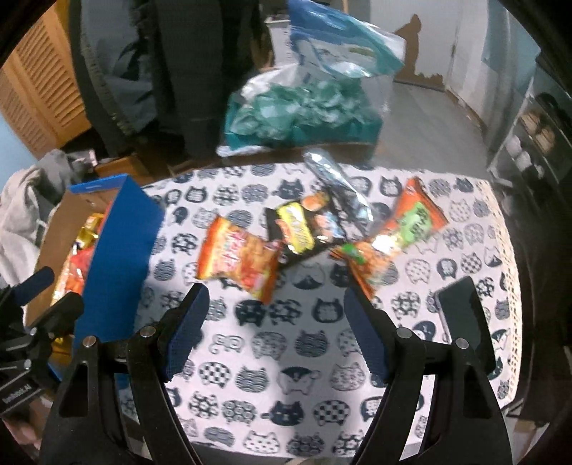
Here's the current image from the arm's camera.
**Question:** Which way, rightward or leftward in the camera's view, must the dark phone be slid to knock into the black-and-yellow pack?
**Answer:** Leftward

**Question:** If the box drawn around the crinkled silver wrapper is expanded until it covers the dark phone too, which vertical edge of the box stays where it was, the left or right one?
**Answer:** Left

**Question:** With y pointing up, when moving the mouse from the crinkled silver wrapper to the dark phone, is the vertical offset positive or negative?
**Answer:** Negative

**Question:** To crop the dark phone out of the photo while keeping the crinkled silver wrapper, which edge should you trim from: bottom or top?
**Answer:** Bottom

